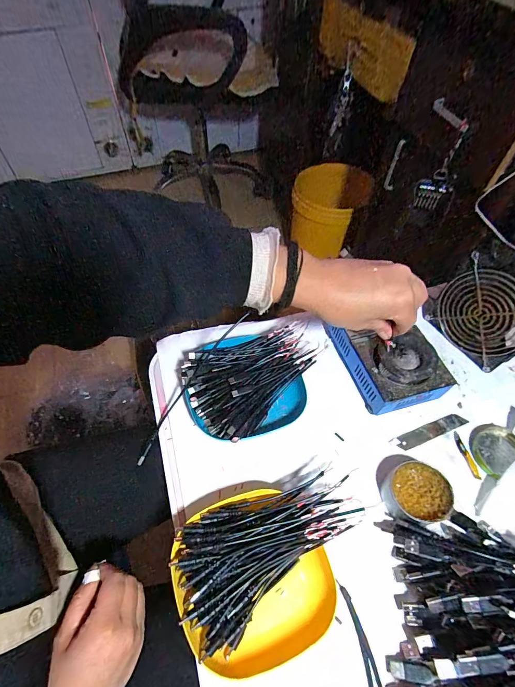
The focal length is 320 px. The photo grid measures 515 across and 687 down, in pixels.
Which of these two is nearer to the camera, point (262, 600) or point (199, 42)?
point (262, 600)

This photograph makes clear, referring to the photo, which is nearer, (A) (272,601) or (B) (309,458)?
(A) (272,601)

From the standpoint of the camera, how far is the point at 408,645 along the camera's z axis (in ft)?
0.830

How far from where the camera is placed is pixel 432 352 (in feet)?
1.284

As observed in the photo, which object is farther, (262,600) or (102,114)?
(102,114)

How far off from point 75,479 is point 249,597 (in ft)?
1.597

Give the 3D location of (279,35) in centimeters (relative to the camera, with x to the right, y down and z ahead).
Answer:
(6.5, -99.6, 131.4)

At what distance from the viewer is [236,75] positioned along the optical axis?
48.31 inches

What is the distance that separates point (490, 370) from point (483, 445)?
0.373ft

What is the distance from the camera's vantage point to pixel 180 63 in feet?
4.363

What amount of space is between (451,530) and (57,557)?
42.1cm

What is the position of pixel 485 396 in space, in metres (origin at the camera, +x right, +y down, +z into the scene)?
(0.297, 0.079, 0.435)

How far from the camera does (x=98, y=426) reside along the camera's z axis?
668mm

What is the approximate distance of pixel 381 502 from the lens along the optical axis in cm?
33.7

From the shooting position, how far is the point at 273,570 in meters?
0.268

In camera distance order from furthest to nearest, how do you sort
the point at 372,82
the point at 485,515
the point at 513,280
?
the point at 372,82, the point at 513,280, the point at 485,515

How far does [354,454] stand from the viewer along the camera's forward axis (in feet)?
1.220

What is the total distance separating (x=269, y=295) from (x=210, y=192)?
1.530 metres

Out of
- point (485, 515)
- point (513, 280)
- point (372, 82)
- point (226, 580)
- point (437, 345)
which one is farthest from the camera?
point (372, 82)

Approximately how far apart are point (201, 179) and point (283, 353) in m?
1.486

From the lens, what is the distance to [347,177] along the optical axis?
1172 millimetres

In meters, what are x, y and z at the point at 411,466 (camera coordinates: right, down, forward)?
(0.169, 0.142, 0.347)

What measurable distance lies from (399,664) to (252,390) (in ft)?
0.967
